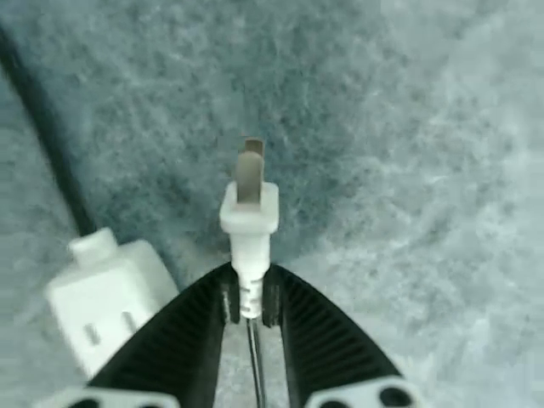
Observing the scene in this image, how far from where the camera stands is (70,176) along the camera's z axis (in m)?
0.112

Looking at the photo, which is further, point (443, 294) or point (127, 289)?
point (443, 294)

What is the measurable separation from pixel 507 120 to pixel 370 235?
53mm

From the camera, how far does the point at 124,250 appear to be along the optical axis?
112 millimetres

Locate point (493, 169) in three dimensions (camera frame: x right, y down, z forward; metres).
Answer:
(0.065, -0.011, 0.119)

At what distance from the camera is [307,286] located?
0.116 m

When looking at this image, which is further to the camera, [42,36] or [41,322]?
[41,322]

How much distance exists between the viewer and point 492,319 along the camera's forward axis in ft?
0.440

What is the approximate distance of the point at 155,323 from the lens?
0.313 feet

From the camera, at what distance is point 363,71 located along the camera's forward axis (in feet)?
0.353

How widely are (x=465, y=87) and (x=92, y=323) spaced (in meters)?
0.125

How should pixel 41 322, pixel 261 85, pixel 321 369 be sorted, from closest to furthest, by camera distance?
pixel 321 369 → pixel 261 85 → pixel 41 322

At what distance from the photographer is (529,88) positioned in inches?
4.41

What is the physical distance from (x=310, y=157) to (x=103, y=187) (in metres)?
0.063

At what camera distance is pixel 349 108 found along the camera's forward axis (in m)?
0.111

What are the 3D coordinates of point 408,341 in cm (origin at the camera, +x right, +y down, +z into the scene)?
(4.4, 4.8, 13.4)

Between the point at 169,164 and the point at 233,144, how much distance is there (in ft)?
0.065

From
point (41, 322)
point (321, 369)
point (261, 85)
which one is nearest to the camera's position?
point (321, 369)

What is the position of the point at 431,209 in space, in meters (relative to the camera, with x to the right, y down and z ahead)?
(0.047, 0.002, 0.122)

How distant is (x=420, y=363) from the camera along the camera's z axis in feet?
0.450

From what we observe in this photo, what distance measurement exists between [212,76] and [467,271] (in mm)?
102

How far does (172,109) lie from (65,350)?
0.091 m
